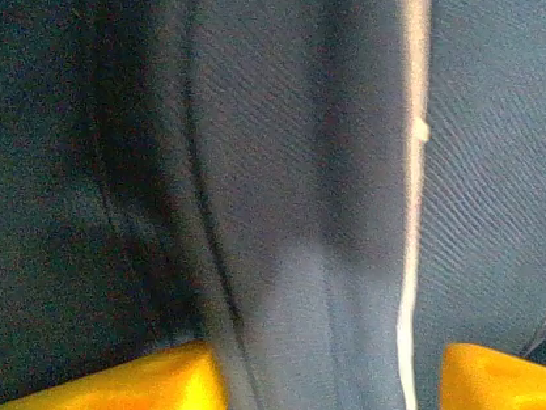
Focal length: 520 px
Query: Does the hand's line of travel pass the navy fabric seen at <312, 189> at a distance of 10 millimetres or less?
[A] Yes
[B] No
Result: B
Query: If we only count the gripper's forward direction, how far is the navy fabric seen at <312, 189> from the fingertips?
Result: 6 millimetres
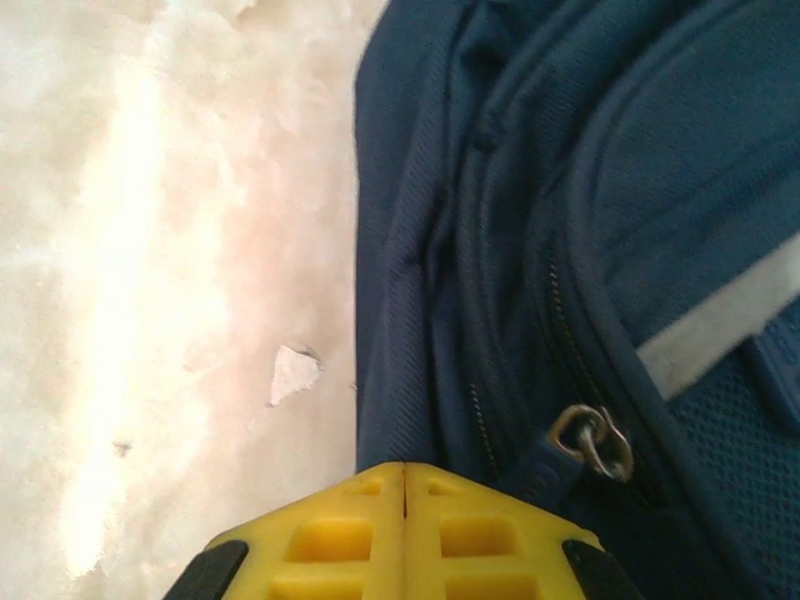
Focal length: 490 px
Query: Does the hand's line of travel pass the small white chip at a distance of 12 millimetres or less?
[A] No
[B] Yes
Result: A
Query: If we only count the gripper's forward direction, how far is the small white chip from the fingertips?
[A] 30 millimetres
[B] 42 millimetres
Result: B
